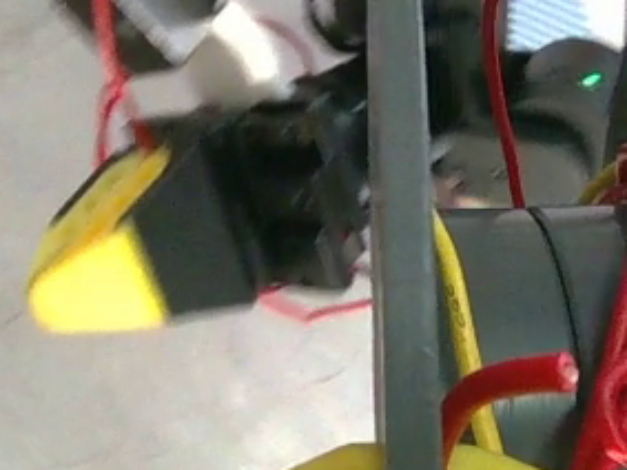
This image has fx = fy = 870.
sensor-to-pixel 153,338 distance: 49cm
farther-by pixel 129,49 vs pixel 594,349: 19cm
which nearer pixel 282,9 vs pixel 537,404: Pixel 537,404
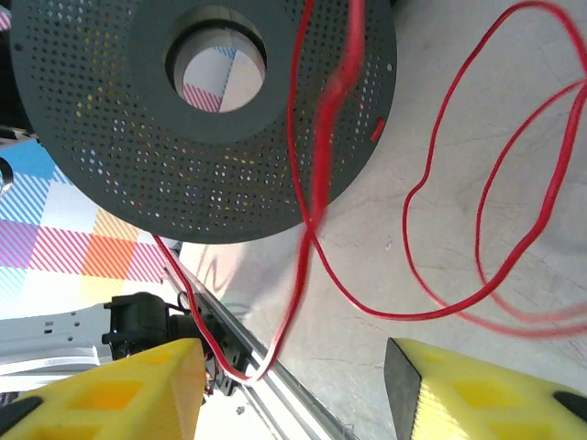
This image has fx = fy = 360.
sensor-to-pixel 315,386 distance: 35cm
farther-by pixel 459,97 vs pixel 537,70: 5cm
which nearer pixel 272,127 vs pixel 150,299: Pixel 272,127
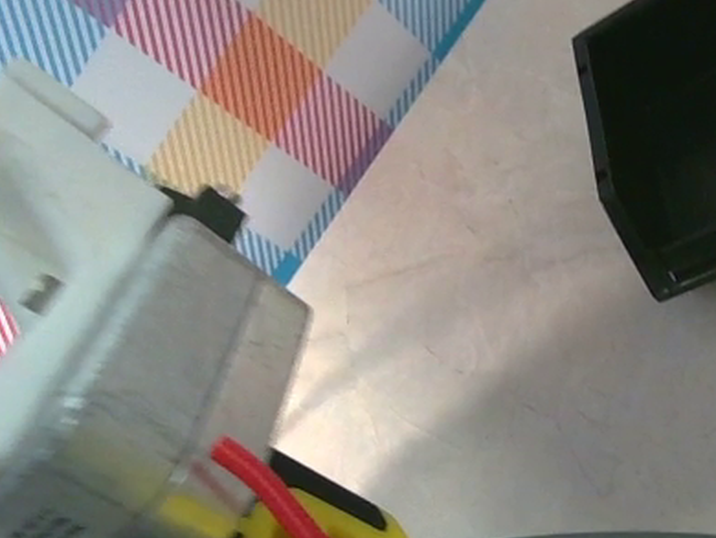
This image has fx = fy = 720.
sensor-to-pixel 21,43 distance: 63cm
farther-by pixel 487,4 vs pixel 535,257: 20cm
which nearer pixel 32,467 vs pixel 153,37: Pixel 32,467
